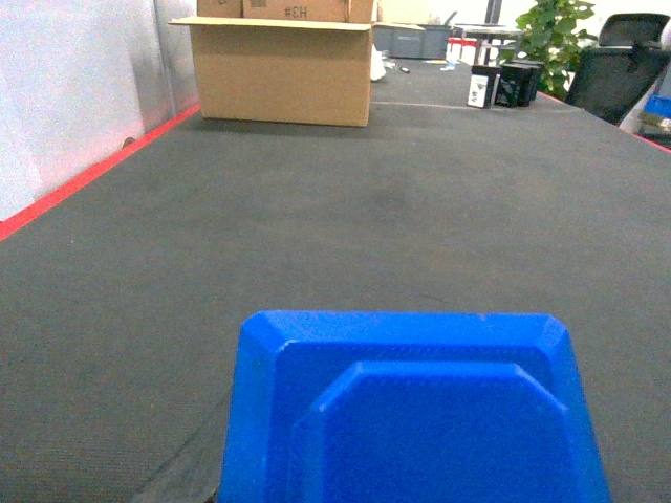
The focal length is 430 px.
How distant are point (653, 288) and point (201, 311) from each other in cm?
53.8

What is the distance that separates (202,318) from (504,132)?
102.0 centimetres

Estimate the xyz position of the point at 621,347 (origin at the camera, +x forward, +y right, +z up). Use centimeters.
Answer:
(42.3, 27.7, -8.5)

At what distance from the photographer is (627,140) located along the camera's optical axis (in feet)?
3.767

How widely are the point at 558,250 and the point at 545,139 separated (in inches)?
25.89

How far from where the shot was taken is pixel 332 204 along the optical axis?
0.702m

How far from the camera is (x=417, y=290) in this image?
1.636ft

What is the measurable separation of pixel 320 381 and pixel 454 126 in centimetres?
124.1

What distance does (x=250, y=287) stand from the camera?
49.3cm

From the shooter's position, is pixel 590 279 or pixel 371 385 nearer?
pixel 371 385

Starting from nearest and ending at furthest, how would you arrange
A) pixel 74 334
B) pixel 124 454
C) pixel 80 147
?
pixel 124 454
pixel 74 334
pixel 80 147

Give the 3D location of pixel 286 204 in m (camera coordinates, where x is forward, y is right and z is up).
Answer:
(0.696, -0.095, 0.095)

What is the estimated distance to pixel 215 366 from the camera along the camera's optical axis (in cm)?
38.7

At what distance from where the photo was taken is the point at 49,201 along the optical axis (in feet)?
2.268

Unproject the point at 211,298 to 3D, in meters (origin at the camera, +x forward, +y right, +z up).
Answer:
(0.474, -0.149, -0.040)

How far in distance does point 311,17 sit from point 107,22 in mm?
455

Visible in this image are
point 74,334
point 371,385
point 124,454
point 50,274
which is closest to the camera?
point 371,385

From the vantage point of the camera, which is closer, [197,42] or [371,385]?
[371,385]

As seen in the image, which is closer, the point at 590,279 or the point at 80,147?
the point at 590,279

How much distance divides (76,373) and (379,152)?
75.3 cm

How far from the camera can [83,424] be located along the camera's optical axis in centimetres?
32.9

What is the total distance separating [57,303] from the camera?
45.5cm

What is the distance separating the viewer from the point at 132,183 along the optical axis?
29.83 inches
